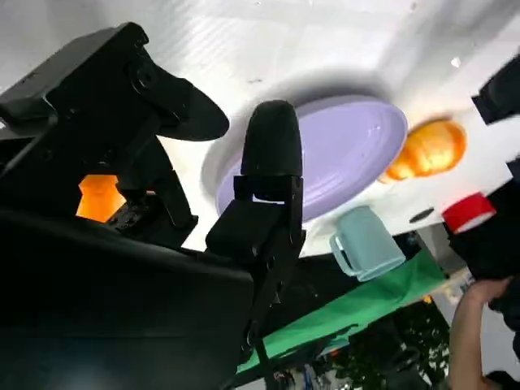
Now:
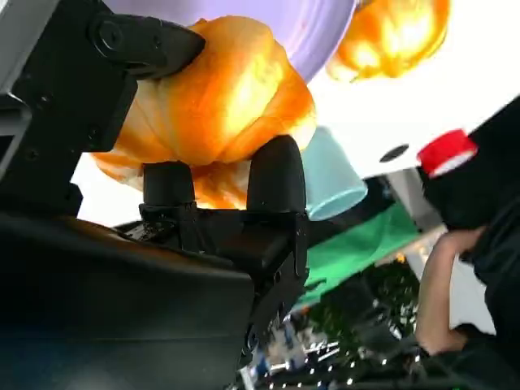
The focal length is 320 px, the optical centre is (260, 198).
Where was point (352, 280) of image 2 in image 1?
[379, 322]
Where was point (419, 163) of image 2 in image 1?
[444, 221]
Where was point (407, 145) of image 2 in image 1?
[432, 208]
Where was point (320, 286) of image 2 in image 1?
[351, 330]
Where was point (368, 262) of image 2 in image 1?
[396, 307]
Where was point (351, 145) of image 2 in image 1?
[386, 213]
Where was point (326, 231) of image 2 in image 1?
hidden
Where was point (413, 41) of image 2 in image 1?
[440, 164]
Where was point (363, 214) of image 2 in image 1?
hidden
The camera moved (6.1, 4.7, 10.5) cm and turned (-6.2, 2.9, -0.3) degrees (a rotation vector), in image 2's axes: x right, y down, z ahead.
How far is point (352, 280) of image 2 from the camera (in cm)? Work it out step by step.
Same point in image 1: (379, 322)
Lens distortion: small
Corrected for the turn = (379, 322) rotated by (6.2, -2.9, 0.3) degrees = (357, 282)
Disparity in x = 357 - 352 = 5 px, too small to triangulate
Depth by eye ~ 194.9 cm
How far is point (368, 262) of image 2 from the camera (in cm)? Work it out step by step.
Same point in image 1: (396, 307)
Lens distortion: small
Corrected for the turn = (396, 307) rotated by (6.2, -2.9, 0.3) degrees = (373, 269)
Disparity in y = 269 - 262 = 7 px, too small to triangulate
Depth by eye ~ 111.7 cm
